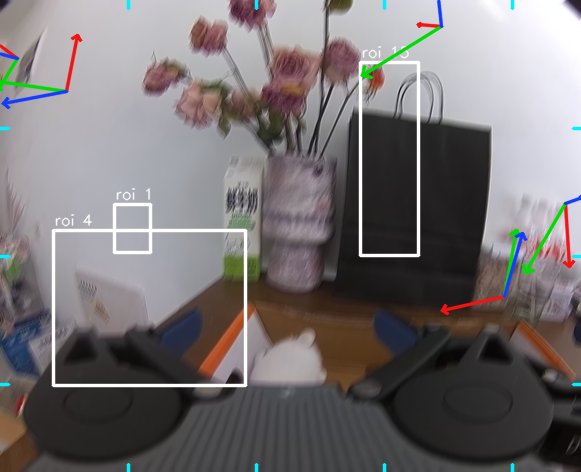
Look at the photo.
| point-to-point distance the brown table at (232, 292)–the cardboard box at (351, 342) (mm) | 262 |
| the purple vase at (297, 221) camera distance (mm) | 446 |
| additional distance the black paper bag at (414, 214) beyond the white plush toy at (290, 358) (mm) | 206 |
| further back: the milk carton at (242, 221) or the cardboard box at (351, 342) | milk carton |
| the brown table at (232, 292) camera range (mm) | 470 |
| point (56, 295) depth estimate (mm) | 943 |
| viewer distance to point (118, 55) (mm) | 579 |
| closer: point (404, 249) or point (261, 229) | point (404, 249) |
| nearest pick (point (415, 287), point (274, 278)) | point (415, 287) |
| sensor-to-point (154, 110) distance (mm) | 595 |
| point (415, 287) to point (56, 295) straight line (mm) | 1449 |
